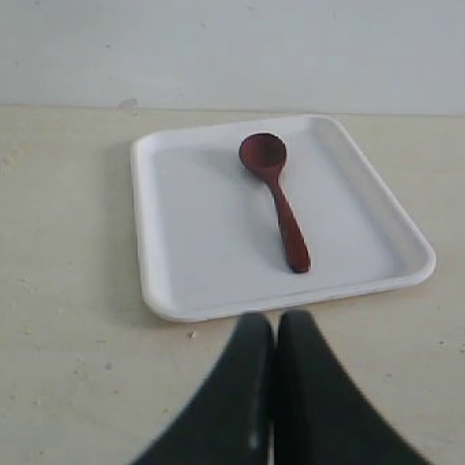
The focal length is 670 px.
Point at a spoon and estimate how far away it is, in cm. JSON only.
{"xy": [262, 153], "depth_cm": 57.5}
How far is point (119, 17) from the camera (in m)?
0.638
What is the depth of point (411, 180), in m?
0.563
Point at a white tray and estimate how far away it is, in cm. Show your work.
Pixel: (207, 232)
Endpoints: (138, 231), (396, 199)
Span in the image = sqrt((396 - 138)^2 + (231 - 199)^2) = 260 px
True span: about 19.7 cm
Depth = focal length * true span / span in the image = 670 * 19.7 / 260 = 50.8 cm
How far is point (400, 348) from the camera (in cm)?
39.6
